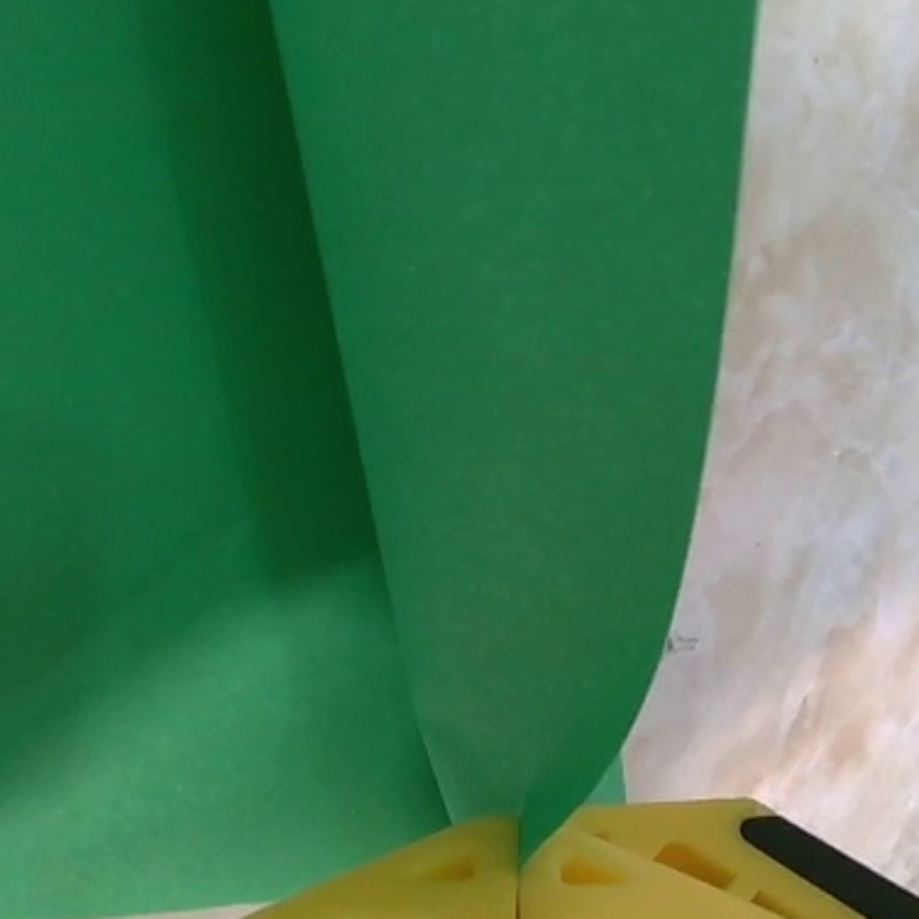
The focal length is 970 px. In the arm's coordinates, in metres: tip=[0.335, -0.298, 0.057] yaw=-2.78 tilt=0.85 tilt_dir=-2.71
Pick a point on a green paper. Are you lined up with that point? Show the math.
Green paper: at (69, 582)
Going straight down, the gripper lands at: (282, 714)
Error right in the image ≈ -0.021 m
Error up in the image ≈ 0.025 m
Image right, in the arm's axes = (cos(yaw), sin(yaw)) = (cos(-2.78), sin(-2.78)) = (-0.935, -0.354)
Image up, in the arm's axes = (-sin(yaw), cos(yaw)) = (0.354, -0.935)
Move = error right × image right + error up × image up = -0.021 × (-0.935, -0.354) + 0.025 × (0.354, -0.935) = (0.028, -0.016) m
New position = tip + move = (0.335, -0.298) + (0.028, -0.016) = (0.363, -0.314) m
Distance to move = √(0.028² + (-0.016)²) = 0.032 m
Lined up (within 0.02 m)? 0.032 ≥ 0.02, so no
